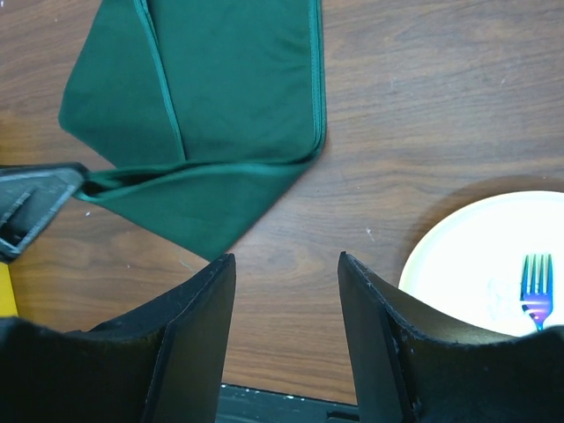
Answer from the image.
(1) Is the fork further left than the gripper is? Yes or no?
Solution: no
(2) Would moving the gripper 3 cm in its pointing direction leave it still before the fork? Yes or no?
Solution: yes
